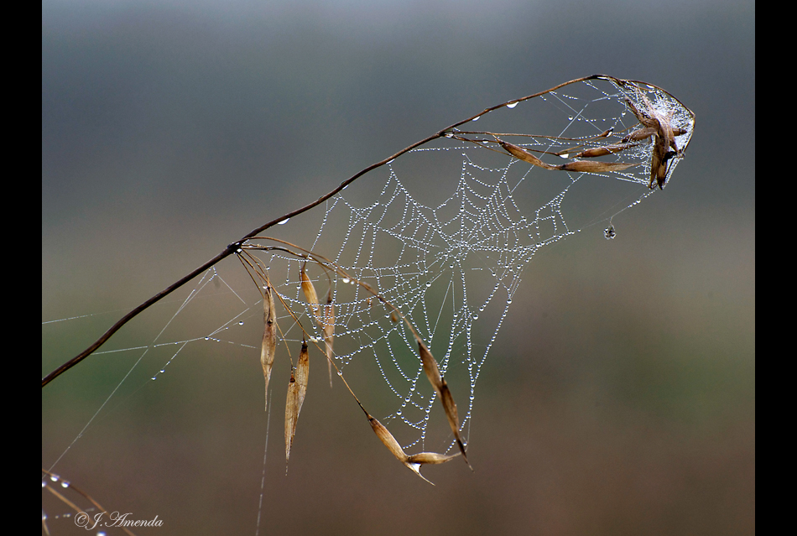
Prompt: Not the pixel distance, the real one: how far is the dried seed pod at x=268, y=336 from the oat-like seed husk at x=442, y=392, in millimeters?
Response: Around 39mm.

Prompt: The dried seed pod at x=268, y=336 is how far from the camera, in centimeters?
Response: I'd say 10cm.

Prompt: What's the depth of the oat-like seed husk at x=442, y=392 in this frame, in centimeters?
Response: That's 9cm.

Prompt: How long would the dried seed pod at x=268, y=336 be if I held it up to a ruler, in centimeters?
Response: Around 3cm long.

